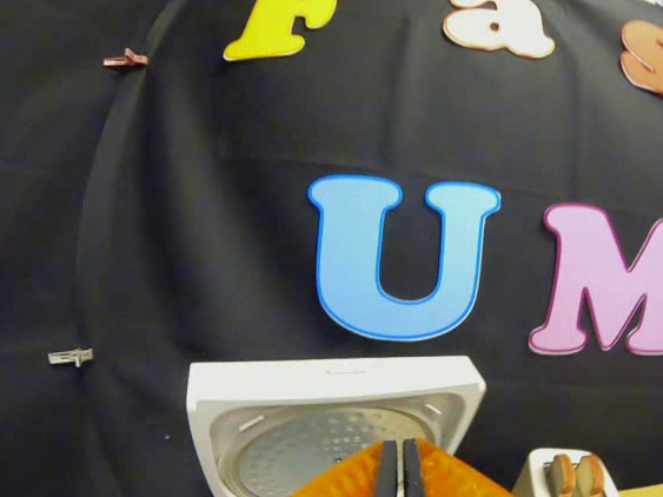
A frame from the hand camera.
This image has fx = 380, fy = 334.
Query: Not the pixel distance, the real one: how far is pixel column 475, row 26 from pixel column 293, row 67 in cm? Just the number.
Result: 37.5
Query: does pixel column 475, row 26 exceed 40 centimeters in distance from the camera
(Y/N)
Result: Y
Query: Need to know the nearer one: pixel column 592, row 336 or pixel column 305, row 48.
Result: pixel column 592, row 336
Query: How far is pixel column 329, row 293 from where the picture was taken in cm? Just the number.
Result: 63.6
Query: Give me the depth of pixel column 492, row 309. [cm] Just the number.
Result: 58.7
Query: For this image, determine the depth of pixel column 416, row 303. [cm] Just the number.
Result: 61.0
